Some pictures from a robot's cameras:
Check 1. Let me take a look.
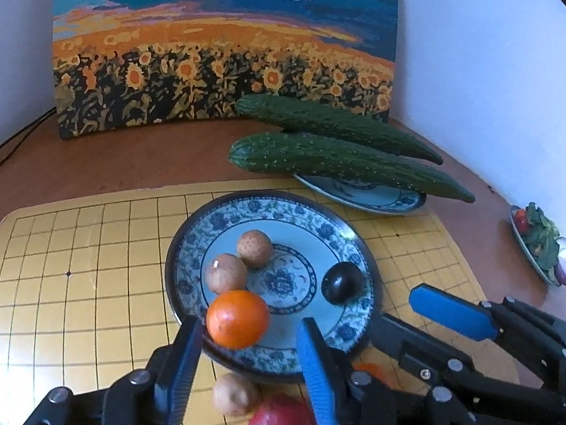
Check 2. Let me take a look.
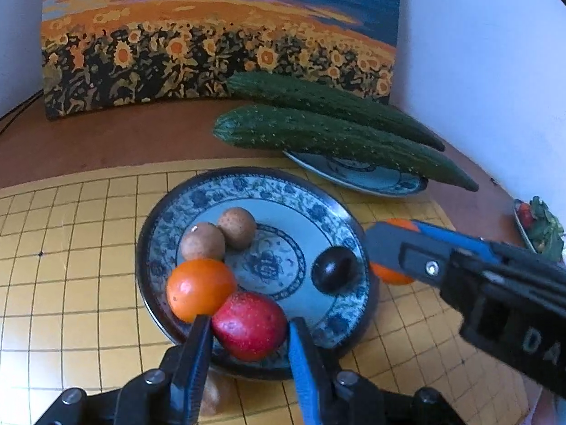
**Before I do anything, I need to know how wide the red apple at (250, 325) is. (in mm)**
30mm

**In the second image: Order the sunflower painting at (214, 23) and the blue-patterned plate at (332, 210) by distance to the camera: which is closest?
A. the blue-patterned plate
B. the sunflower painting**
A.

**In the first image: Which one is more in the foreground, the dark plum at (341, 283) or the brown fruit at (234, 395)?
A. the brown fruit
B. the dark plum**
A.

